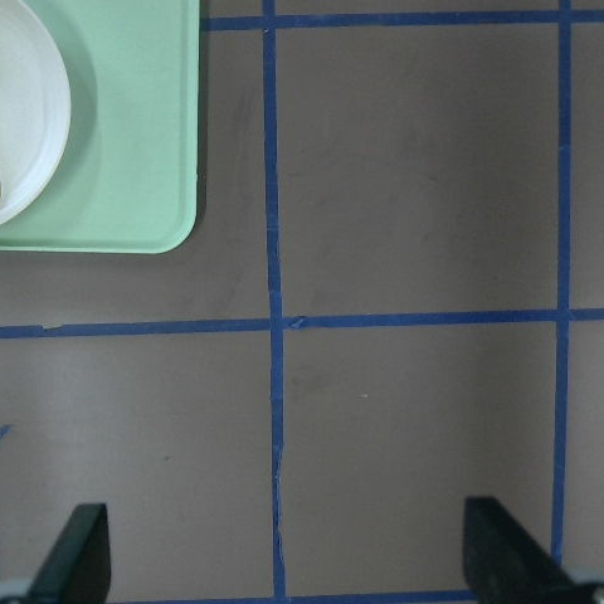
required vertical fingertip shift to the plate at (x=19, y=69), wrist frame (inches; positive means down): -8
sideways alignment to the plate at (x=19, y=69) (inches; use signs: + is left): 7
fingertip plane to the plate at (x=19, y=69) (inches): 12
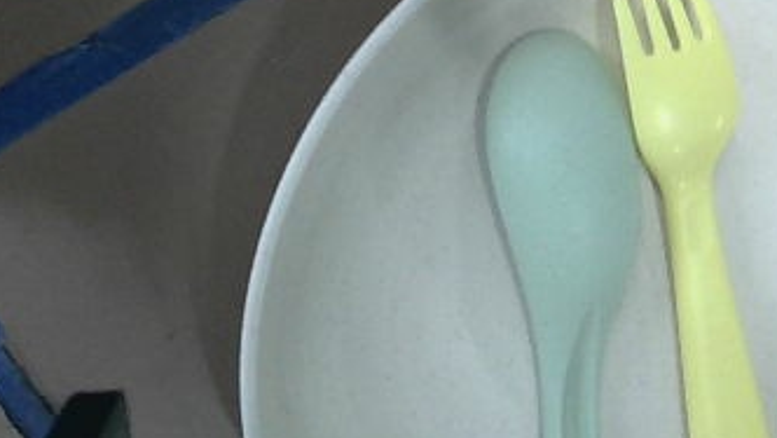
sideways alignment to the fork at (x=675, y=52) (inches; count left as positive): -2
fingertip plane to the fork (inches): 4
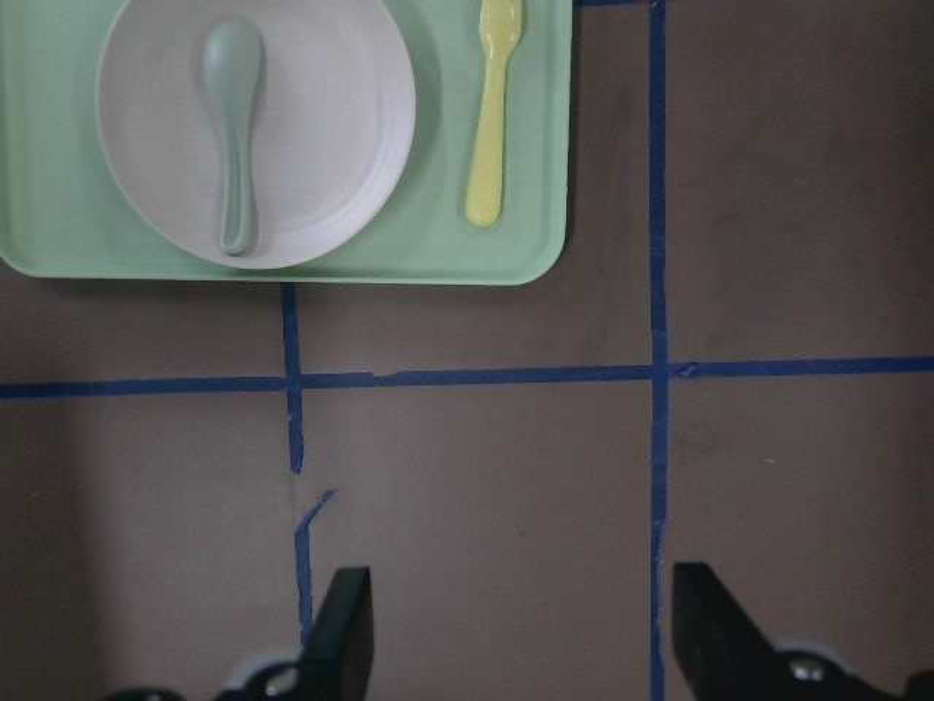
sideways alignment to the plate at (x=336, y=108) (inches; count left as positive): 4
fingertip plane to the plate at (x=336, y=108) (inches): 12
